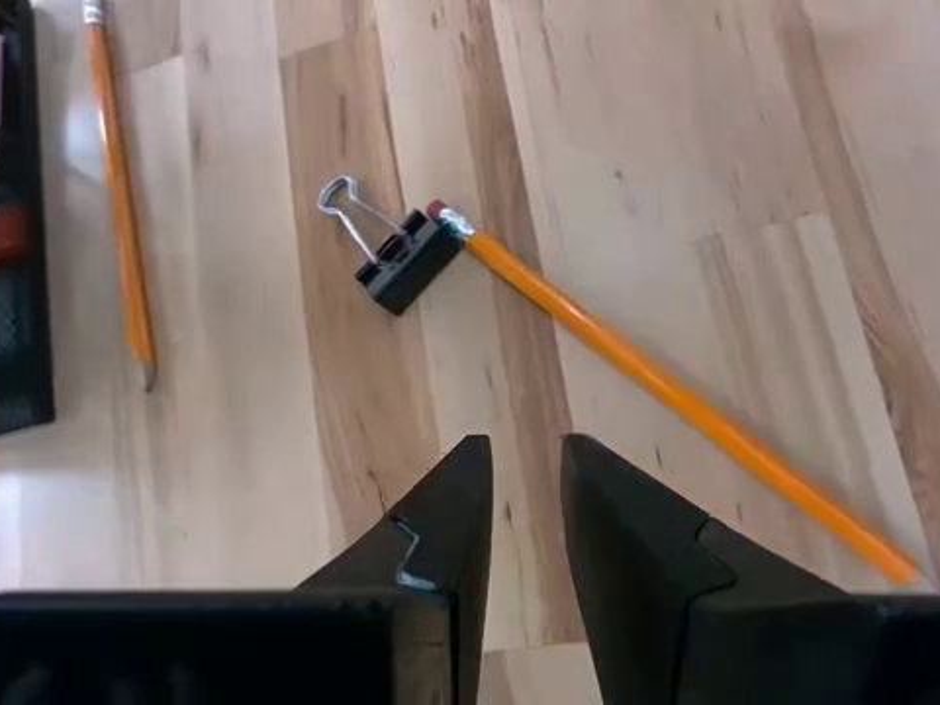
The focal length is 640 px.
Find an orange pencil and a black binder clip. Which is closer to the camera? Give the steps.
Orange pencil: at (743, 447), depth ≈ 18.4 cm
Black binder clip: at (422, 247), depth ≈ 21.2 cm
Depths: 18.4 < 21.2
Closer to the camera: orange pencil
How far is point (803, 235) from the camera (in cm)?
19.2
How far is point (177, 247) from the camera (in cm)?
25.2
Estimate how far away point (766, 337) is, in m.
0.190
